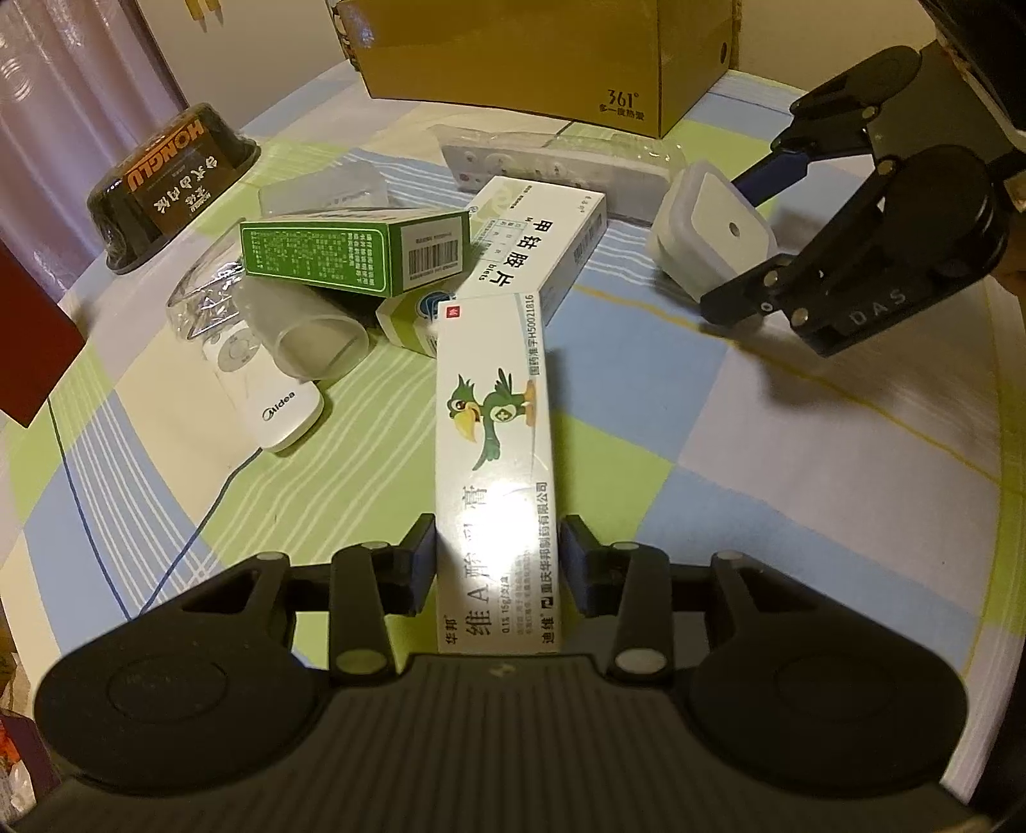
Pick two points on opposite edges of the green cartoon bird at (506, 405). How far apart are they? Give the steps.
True span ~ 2.7 cm
Endpoints: (456, 427), (535, 394)
Span in the image = sqrt((535 - 456)**2 + (427 - 394)**2) = 86 px
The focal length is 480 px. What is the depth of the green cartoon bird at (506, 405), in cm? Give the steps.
Depth = focal length * true span / span in the image = 480 * 2.7 / 86 = 15.1 cm
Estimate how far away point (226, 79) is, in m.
0.763
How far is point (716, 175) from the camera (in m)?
0.191
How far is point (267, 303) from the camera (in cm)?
21.2
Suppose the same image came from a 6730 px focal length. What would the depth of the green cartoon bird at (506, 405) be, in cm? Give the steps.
Depth = focal length * true span / span in the image = 6730 * 2.7 / 86 = 211.3 cm
